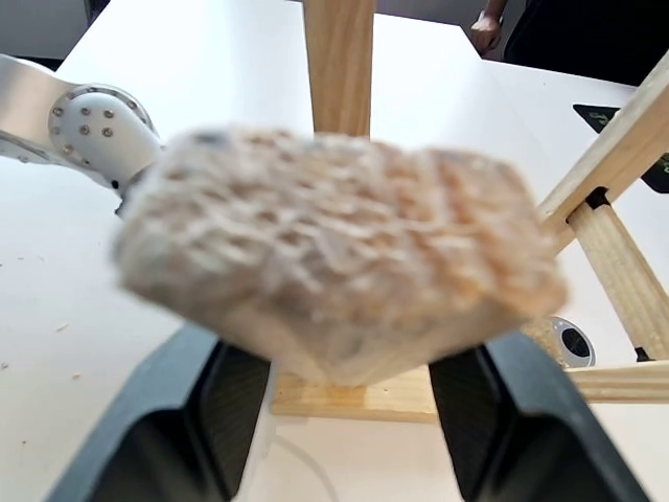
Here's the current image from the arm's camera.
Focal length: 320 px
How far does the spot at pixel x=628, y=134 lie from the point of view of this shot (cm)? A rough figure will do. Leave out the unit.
14

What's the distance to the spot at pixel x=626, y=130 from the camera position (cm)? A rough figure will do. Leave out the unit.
14

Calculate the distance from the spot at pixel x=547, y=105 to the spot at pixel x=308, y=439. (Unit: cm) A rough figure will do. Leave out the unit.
57

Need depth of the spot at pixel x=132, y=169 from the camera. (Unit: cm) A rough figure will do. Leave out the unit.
21

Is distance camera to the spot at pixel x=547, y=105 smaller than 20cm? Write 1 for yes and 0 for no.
0

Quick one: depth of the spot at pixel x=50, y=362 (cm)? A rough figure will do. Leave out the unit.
21

